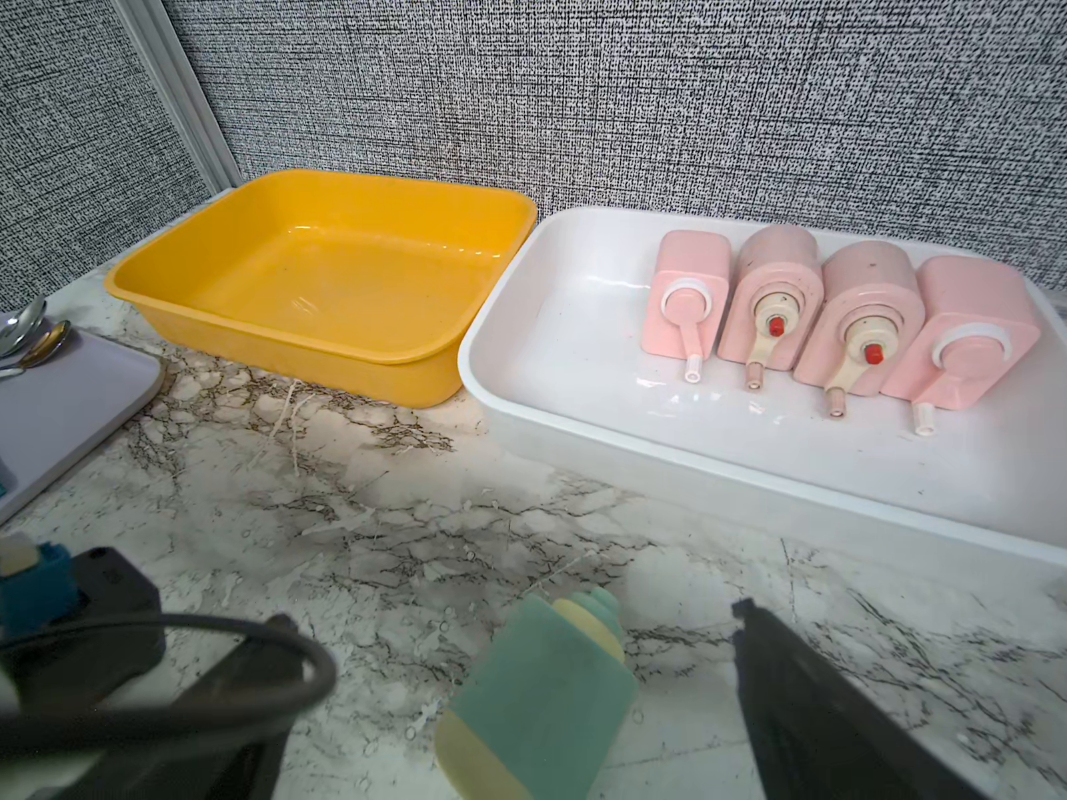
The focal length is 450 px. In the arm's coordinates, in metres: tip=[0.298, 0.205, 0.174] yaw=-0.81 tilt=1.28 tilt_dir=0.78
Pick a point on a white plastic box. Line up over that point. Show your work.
White plastic box: pixel (1032, 479)
Going straight down, the gripper lands at: (537, 741)
Offset right in the image ~ 0.315 m
Offset up in the image ~ 0.136 m
Image right, in the arm's axes = (cos(yaw), sin(yaw)) = (cos(-0.81), sin(-0.81)) = (0.689, -0.724)
Image up, in the arm's axes = (-sin(yaw), cos(yaw)) = (0.724, 0.689)
Move = offset right * image right + offset up * image up = 0.315 * (0.689, -0.724) + 0.136 * (0.724, 0.689) = (0.315, -0.134) m
New position = tip + move = (0.298, 0.205) + (0.315, -0.134) = (0.613, 0.071) m
Distance to move = sqrt(0.315**2 + (-0.134)**2) = 0.342 m
Lined up before moving (within 0.02 m)? 0.342 >= 0.02, so no
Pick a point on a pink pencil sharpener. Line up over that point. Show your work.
Pink pencil sharpener: pixel (694, 257)
Going straight down, the gripper lands at: (537, 741)
Offset right in the image ~ 0.128 m
Offset up in the image ~ 0.276 m
Image right, in the arm's axes = (cos(yaw), sin(yaw)) = (cos(-0.81), sin(-0.81)) = (0.689, -0.724)
Image up, in the arm's axes = (-sin(yaw), cos(yaw)) = (0.724, 0.689)
Move = offset right * image right + offset up * image up = 0.128 * (0.689, -0.724) + 0.276 * (0.724, 0.689) = (0.288, 0.097) m
New position = tip + move = (0.298, 0.205) + (0.288, 0.097) = (0.586, 0.302) m
Distance to move = sqrt(0.288**2 + 0.097**2) = 0.304 m
Lined up before moving (within 0.02 m)? 0.304 >= 0.02, so no
